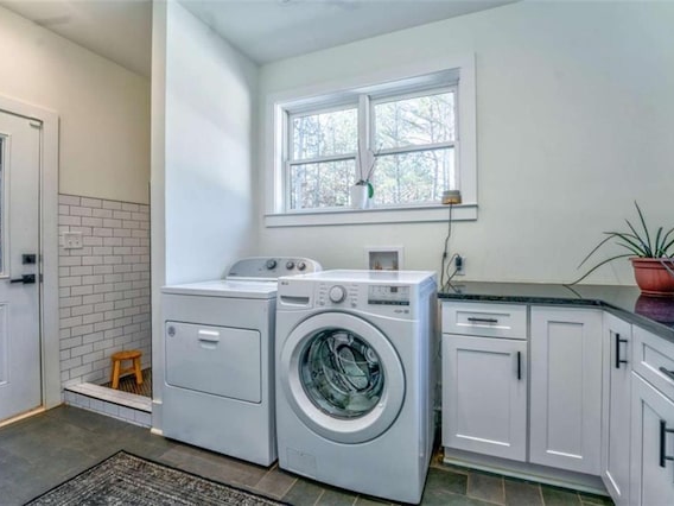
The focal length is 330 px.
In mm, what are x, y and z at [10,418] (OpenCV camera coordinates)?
(-2061, 1048, 2191)

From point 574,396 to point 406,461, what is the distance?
0.80 meters

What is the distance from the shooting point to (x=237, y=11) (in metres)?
2.16

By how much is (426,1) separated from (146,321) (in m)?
3.32

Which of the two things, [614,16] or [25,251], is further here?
[25,251]

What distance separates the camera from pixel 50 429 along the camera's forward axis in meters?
2.10

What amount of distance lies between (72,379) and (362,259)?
7.54ft

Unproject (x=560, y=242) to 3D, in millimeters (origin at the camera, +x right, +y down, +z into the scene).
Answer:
(1347, -60, 1903)

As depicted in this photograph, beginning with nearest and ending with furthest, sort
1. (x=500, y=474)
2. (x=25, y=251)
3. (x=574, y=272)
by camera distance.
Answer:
(x=500, y=474)
(x=574, y=272)
(x=25, y=251)

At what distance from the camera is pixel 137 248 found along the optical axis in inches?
118

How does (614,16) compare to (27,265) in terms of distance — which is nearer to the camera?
(614,16)

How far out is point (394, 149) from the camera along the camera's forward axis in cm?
244

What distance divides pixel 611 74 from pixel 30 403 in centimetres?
418

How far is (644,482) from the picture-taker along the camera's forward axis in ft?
3.30

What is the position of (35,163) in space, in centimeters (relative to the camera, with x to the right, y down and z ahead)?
(-203, -61, 233)

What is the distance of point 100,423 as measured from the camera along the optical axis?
217 cm

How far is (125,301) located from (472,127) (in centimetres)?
306

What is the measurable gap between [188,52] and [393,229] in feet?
5.83

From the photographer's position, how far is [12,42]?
2225 mm

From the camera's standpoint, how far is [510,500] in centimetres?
141

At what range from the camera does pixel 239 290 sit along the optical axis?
1.77 meters

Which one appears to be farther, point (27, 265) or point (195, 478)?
point (27, 265)

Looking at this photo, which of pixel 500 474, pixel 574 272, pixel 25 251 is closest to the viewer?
pixel 500 474
